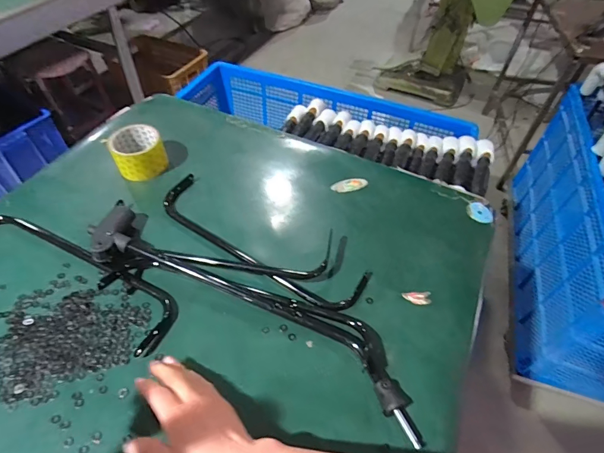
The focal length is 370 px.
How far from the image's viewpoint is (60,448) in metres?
0.40

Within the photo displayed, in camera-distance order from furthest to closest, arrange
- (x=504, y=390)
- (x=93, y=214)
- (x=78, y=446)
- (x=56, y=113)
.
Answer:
(x=56, y=113)
(x=504, y=390)
(x=93, y=214)
(x=78, y=446)

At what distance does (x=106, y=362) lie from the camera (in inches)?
18.20

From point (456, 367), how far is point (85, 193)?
2.108 ft

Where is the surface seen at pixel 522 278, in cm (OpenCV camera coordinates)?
(82.4, 19.4, 138.1)

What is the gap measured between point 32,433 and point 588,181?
1.43 metres

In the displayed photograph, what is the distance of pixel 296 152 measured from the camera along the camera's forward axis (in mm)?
713

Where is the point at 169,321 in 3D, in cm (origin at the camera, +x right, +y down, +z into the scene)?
(-17.7, 12.8, 49.7)

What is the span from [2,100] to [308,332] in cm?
160.1

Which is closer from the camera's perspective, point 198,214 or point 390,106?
point 198,214

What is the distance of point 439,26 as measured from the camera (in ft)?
6.62

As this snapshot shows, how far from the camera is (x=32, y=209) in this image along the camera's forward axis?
606 mm

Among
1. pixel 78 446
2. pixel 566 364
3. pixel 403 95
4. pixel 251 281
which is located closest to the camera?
pixel 78 446

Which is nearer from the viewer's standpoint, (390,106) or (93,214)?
(93,214)

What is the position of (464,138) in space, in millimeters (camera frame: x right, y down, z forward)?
(432, -233, 983)

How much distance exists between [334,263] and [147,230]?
30.2 centimetres

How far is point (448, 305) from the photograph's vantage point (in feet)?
1.70

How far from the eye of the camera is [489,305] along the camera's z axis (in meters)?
1.35

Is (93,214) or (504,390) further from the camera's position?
(504,390)

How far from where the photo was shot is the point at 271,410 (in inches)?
17.19

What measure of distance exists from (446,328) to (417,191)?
25.2 centimetres

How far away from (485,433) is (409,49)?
223.9 centimetres

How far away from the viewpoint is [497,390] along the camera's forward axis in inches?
47.84
